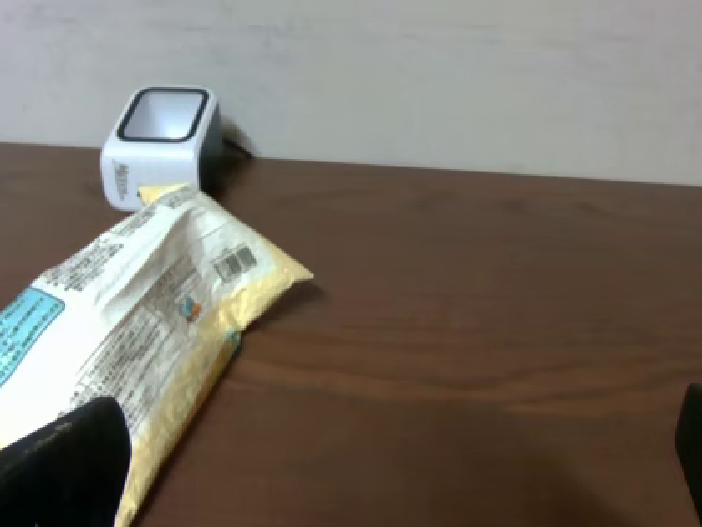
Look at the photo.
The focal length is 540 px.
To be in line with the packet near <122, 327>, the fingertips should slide 0.137 m left.
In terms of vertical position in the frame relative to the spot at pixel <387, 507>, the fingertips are further up.
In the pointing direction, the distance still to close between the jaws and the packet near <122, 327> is 0.158 m.
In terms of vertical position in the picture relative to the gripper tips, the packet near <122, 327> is further up.
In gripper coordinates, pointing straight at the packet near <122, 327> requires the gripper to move down.
